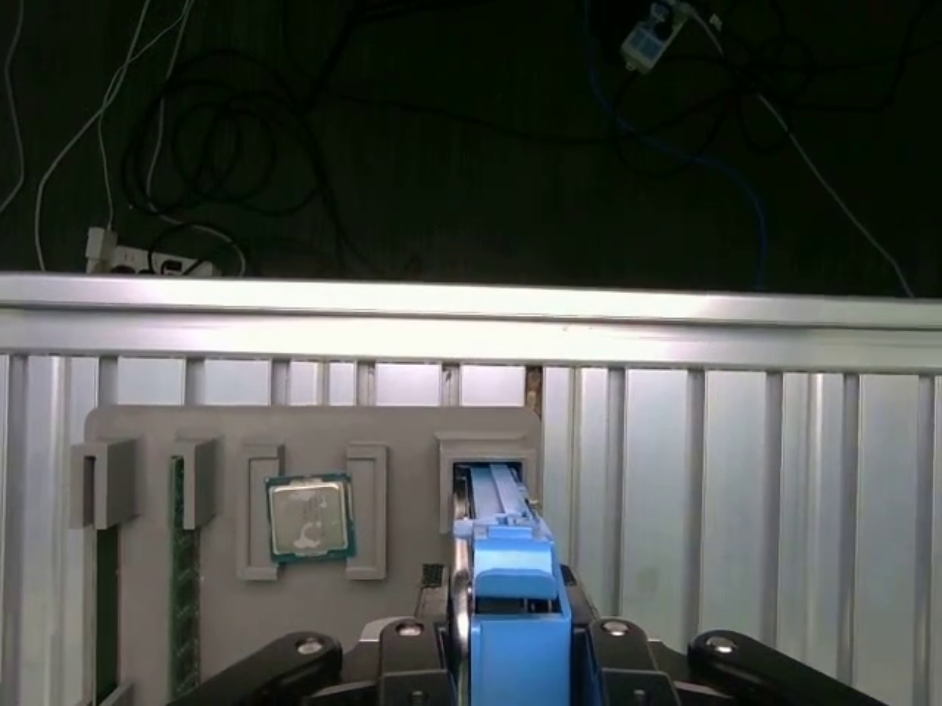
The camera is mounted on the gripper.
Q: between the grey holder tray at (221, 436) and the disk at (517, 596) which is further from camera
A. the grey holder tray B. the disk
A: A. the grey holder tray
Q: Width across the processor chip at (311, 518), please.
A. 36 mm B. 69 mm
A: A. 36 mm
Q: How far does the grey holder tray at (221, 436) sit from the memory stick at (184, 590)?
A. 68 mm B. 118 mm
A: A. 68 mm
